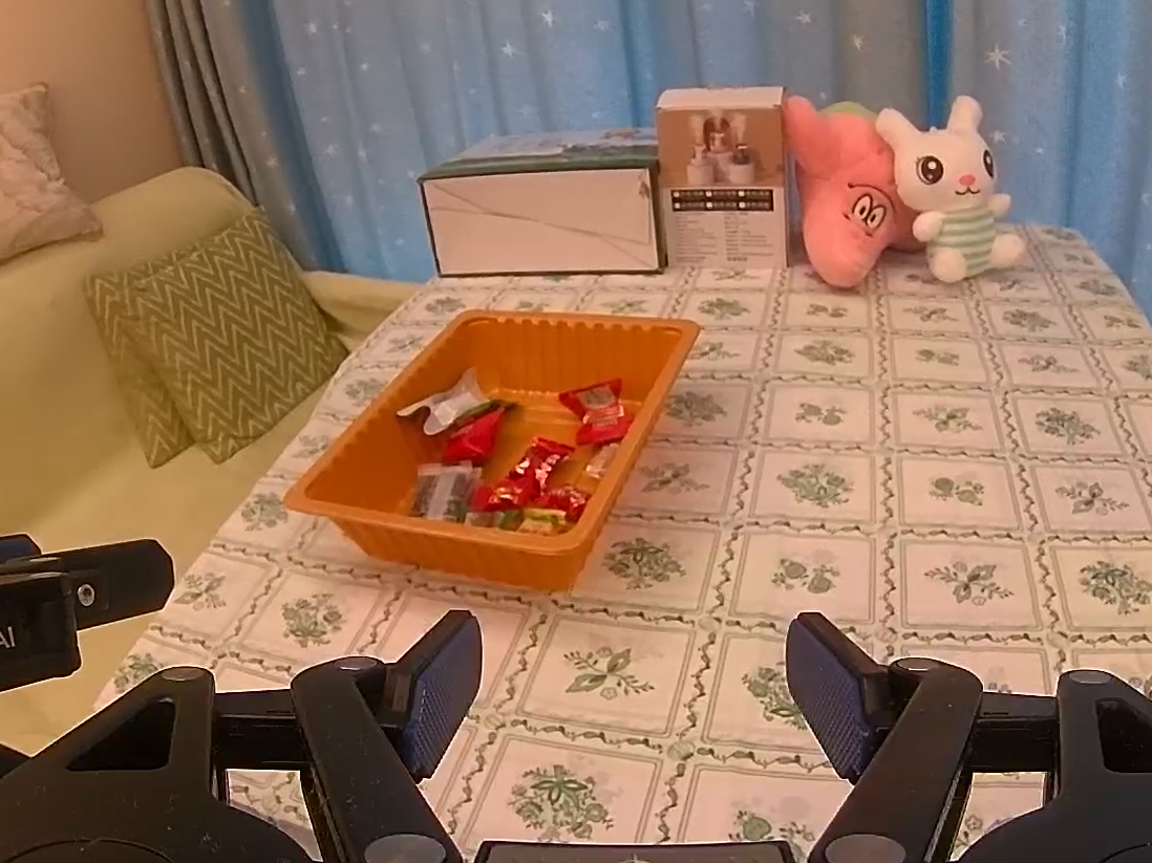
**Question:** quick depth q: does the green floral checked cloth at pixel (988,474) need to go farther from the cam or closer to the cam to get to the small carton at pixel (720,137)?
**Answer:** farther

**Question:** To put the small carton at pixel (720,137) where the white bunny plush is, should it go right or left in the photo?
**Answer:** right

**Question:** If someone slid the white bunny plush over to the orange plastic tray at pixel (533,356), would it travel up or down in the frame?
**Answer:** down

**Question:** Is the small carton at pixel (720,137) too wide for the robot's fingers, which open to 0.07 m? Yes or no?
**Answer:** yes

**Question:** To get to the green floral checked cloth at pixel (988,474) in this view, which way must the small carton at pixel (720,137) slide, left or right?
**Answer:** right

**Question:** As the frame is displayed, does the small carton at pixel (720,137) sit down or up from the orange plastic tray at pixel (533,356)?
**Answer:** up

